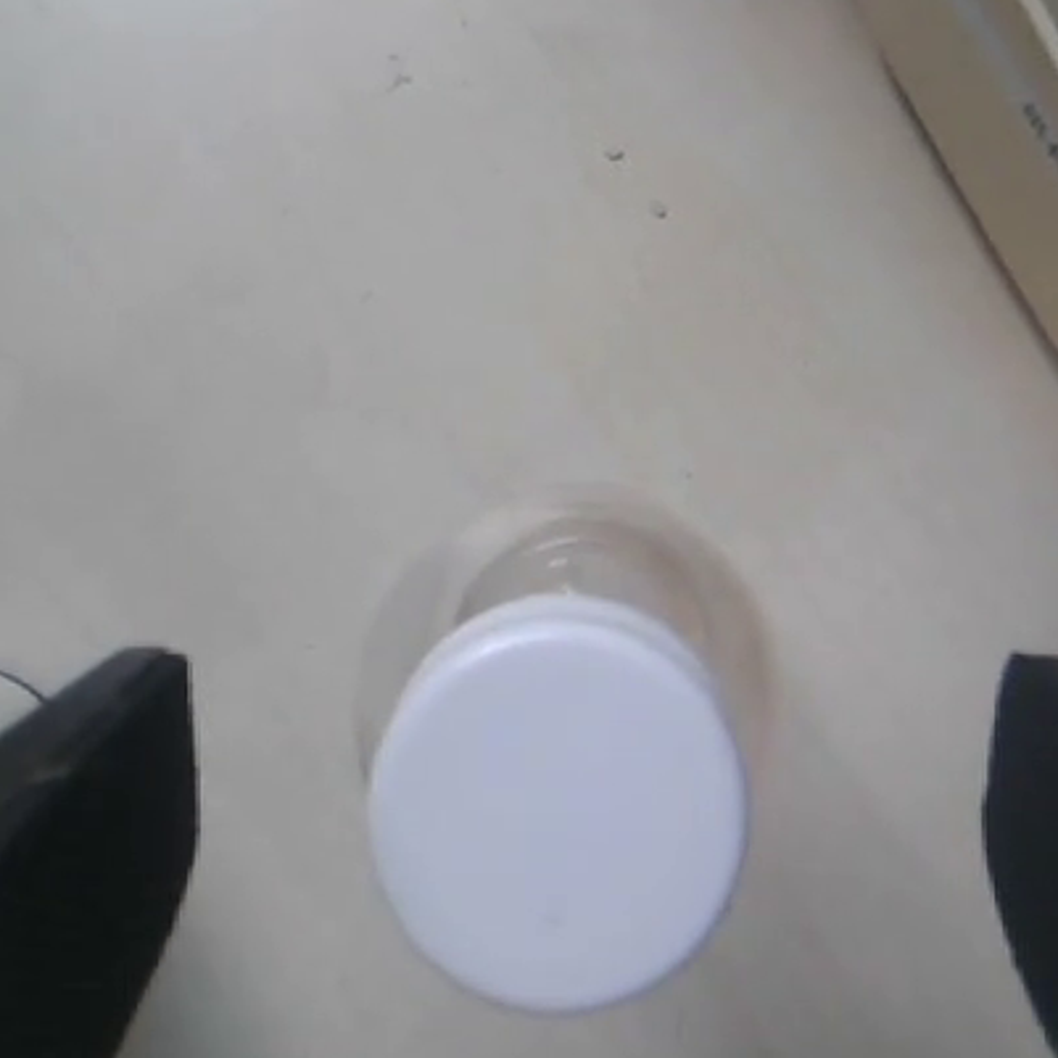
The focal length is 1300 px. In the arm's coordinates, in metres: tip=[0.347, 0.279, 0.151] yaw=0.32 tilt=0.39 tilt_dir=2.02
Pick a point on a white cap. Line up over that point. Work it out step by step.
White cap: at (555, 800)
Where the gripper would land: (603, 719)
Offset right in the picture ~ -0.005 m
Offset up in the picture ~ -0.008 m
Picture right, in the arm's axes = (cos(yaw), sin(yaw)) = (cos(0.32), sin(0.32)) = (0.949, 0.315)
Picture up, in the arm's axes = (-sin(yaw), cos(yaw)) = (-0.315, 0.949)
Move = offset right * picture right + offset up * picture up = -0.005 * (0.949, 0.315) + (-0.008) * (-0.315, 0.949) = (-0.002, -0.009) m
New position = tip + move = (0.347, 0.279) + (-0.002, -0.009) = (0.345, 0.270) m
Length of the move = sqrt((-0.002)**2 + (-0.009)**2) = 0.009 m
Already lined up (within 0.02 m)? 0.009 < 0.02, so yes
